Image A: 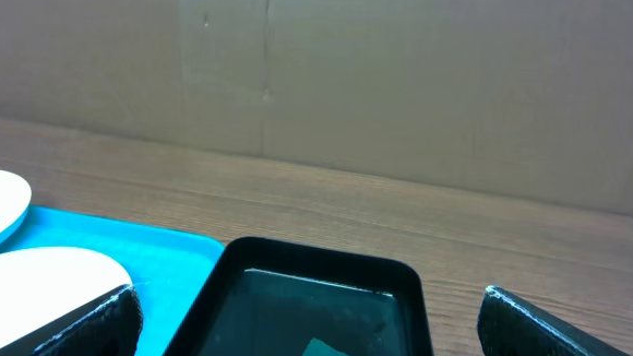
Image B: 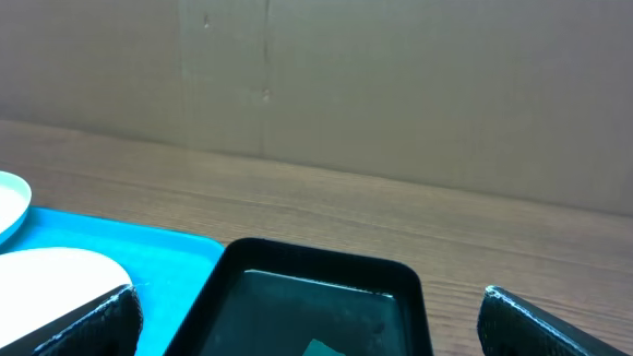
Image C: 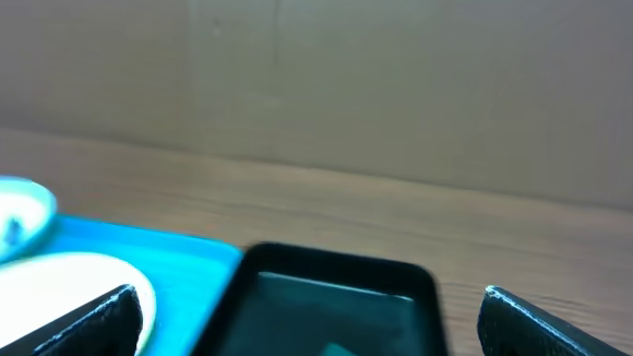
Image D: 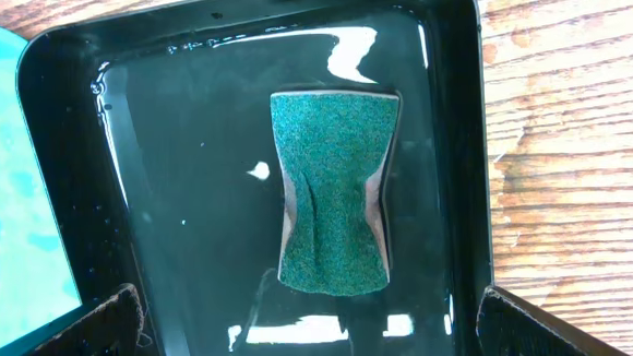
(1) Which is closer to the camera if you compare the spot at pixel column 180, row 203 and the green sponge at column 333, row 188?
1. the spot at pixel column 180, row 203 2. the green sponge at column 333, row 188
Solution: 2
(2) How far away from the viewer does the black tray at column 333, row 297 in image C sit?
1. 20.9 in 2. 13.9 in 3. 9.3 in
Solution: 2
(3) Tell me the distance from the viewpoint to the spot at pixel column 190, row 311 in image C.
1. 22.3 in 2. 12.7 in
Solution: 2
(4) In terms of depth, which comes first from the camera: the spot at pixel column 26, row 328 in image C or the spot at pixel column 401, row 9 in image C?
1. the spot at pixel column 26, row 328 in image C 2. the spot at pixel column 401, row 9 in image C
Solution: 1
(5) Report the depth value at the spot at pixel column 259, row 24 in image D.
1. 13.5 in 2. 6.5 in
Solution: 2
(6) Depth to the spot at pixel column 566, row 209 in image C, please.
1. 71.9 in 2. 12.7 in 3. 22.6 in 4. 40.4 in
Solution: 3
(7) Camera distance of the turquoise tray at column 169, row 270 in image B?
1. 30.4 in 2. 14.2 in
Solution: 2
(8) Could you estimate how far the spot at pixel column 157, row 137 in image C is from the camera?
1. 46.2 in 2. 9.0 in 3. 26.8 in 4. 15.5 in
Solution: 3
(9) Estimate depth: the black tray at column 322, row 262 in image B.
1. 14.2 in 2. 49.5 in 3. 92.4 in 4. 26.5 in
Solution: 1
